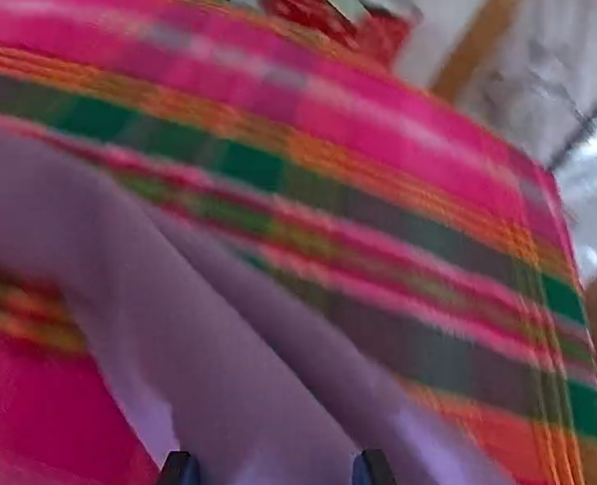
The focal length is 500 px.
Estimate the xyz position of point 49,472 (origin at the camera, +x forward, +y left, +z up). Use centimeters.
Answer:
(11.8, 7.1, -6.3)

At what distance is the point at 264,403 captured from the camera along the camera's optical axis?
12.5 cm

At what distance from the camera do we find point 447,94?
1200mm

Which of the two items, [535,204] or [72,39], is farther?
[535,204]

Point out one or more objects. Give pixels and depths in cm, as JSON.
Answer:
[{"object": "red crate", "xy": [348, 4], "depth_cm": 90.9}, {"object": "plaid cloth", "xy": [282, 104], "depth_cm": 29.2}]

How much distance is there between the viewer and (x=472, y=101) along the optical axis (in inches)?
55.97

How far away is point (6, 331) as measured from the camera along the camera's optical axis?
14.1 centimetres

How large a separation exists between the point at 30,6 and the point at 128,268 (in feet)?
0.866

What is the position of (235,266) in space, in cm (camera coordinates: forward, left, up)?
(16.8, 2.1, -0.8)

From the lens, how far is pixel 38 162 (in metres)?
0.144

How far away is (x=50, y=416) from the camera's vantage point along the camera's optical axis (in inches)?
5.09

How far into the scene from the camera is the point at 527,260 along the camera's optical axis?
28.3 centimetres

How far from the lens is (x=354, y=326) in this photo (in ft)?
0.643

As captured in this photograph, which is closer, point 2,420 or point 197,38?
point 2,420

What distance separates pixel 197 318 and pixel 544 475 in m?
0.162

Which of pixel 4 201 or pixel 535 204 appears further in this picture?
pixel 535 204

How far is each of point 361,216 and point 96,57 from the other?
0.176 m

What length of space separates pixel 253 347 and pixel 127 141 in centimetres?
13.5
